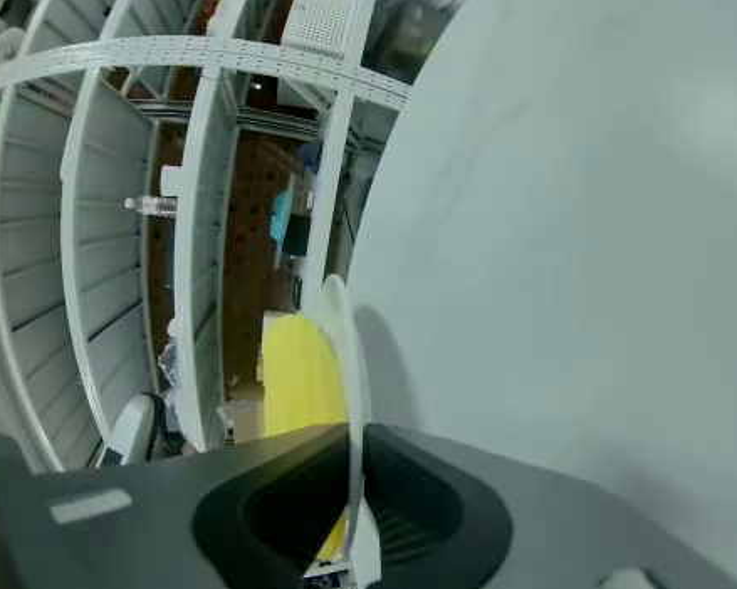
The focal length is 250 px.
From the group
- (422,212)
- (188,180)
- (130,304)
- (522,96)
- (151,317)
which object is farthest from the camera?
(151,317)

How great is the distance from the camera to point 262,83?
1.03m

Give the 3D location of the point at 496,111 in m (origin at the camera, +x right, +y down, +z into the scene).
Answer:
(0.053, -0.075, 0.085)

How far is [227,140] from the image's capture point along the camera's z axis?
951 mm

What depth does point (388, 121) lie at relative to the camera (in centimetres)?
127.8

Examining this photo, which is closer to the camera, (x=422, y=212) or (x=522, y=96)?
(x=522, y=96)

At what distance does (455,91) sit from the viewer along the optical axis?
10.8 centimetres

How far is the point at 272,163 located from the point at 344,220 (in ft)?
1.65

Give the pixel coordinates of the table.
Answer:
[625, 245]

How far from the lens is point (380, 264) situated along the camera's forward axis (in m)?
0.18

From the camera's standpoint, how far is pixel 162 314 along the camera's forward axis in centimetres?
120.1

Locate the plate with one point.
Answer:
(343, 364)

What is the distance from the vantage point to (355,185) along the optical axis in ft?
4.49

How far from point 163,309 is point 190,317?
0.77 m

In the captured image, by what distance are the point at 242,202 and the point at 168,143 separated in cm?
52.1

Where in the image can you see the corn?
(296,375)

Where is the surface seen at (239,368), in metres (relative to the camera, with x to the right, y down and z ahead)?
(-0.816, 0.466, 1.456)

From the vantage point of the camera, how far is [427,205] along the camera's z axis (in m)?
0.13

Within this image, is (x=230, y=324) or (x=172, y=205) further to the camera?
(x=230, y=324)

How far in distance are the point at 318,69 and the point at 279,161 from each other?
684mm
